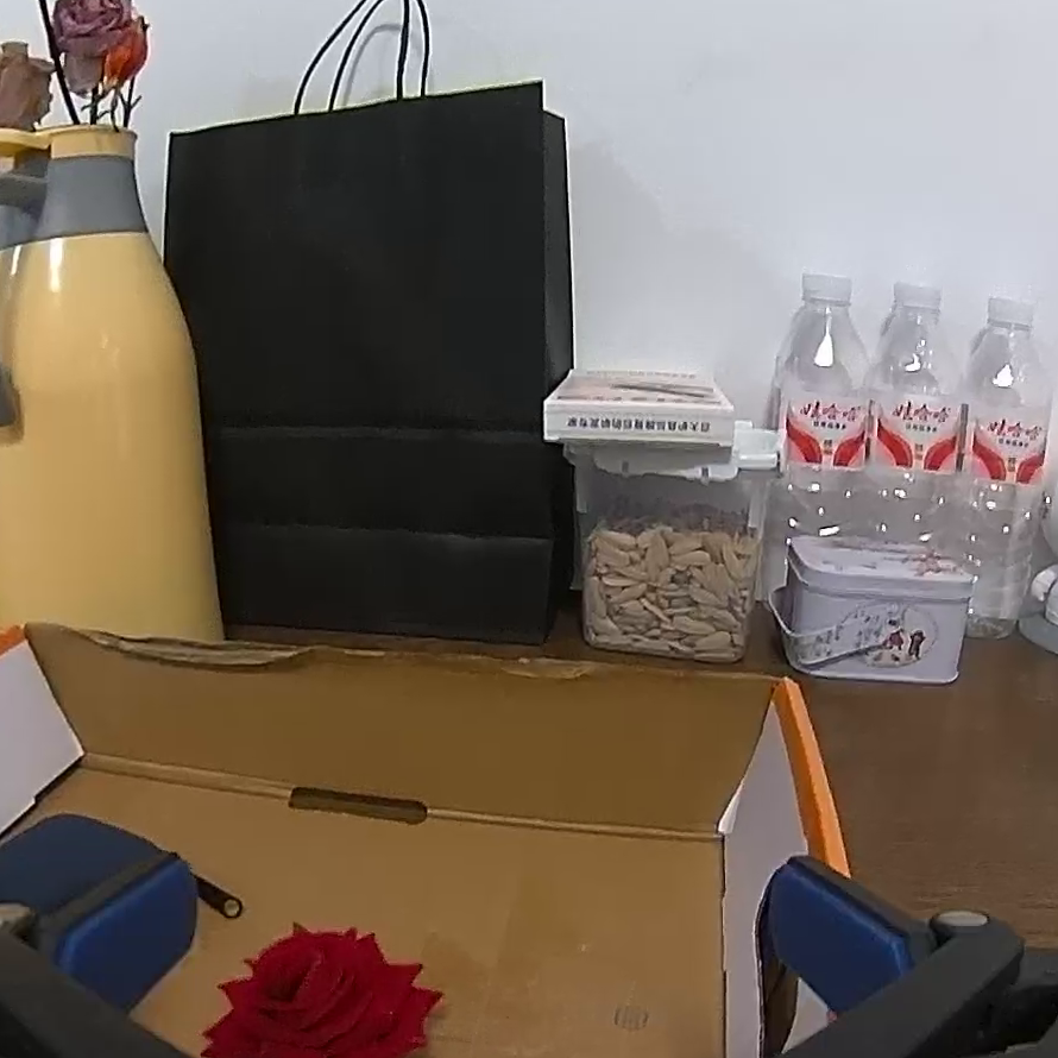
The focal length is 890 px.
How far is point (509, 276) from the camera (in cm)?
45.4
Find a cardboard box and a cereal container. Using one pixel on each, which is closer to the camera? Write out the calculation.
Cardboard box: pixel (560, 837), depth ≈ 33.8 cm
Cereal container: pixel (666, 521), depth ≈ 47.6 cm
Comparison: 33.8 < 47.6
Answer: cardboard box
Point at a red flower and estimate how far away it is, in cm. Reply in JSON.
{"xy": [316, 1020], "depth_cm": 21.6}
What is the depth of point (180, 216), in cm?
49.3
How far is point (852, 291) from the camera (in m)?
0.517
